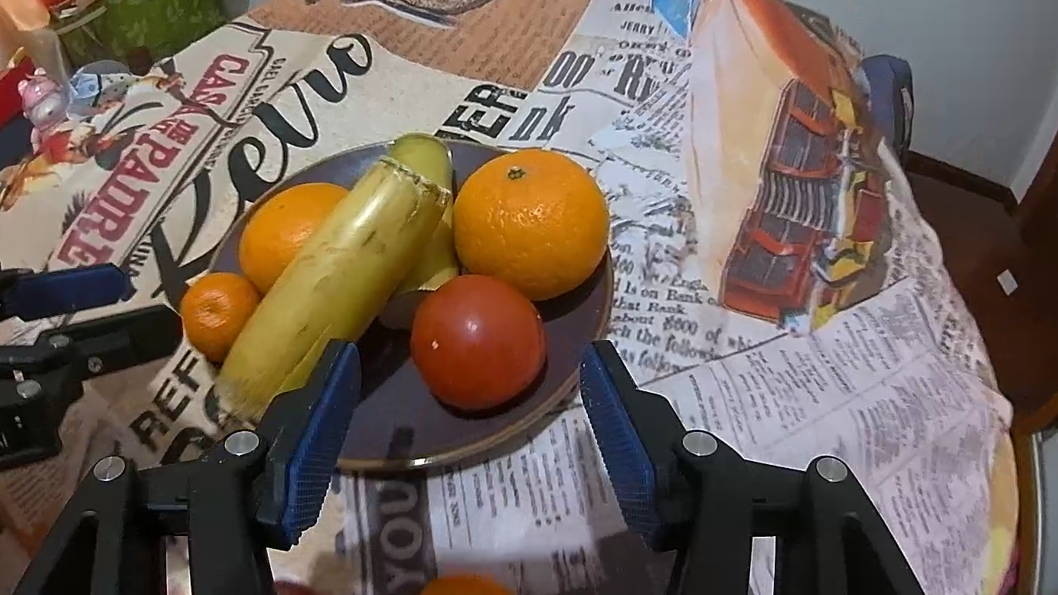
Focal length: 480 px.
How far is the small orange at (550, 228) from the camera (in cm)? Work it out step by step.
Physical size ≈ 6.4 cm
Endpoints: (461, 188), (604, 252)
Apparent size = sqrt((604 - 461)^2 + (252 - 188)^2) = 157 px
Distance = focal length * physical size / apparent size = 480 * 6.4 / 157 = 19.6 cm
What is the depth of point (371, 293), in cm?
15.9
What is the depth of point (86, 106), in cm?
50.5
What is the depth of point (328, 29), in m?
0.40
